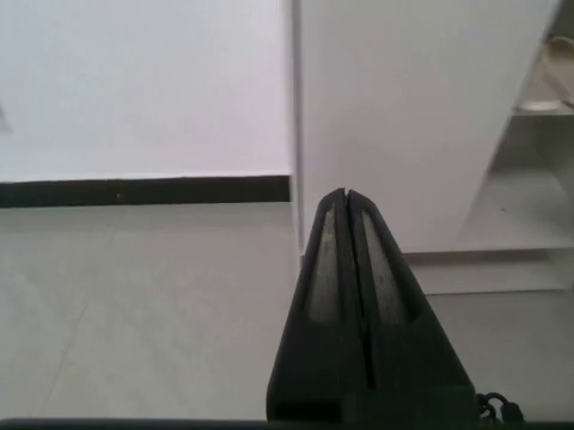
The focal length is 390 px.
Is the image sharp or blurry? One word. Blurry
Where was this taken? Indoors, beside a white cabinet
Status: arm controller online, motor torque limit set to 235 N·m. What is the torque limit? 235 N·m
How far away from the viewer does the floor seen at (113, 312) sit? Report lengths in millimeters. Somewhere near 757 millimeters.
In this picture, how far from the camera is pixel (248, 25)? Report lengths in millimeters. Depth: 675 millimeters.
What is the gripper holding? The gripper is closed and isn't holding anything.
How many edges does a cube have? A cube has 12 edges.
